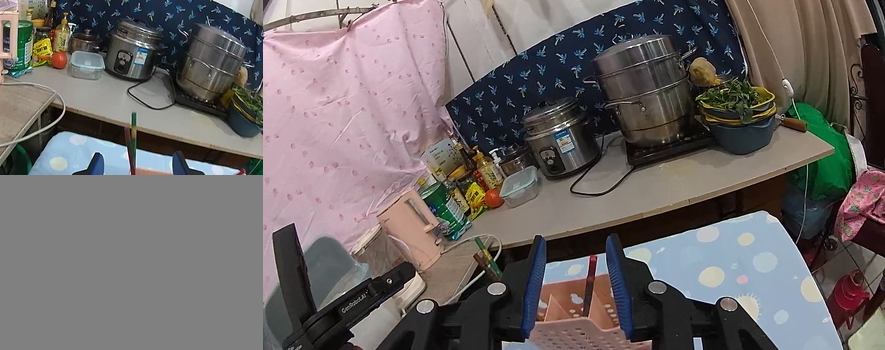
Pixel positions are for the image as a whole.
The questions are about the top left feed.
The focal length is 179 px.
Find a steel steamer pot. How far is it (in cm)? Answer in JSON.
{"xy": [213, 62], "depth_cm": 66.6}
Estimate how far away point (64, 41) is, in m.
0.822
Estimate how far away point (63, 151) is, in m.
0.438
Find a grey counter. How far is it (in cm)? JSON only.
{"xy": [108, 94], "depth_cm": 67.3}
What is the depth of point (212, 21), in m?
0.891
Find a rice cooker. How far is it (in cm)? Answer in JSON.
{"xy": [133, 54], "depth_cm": 74.3}
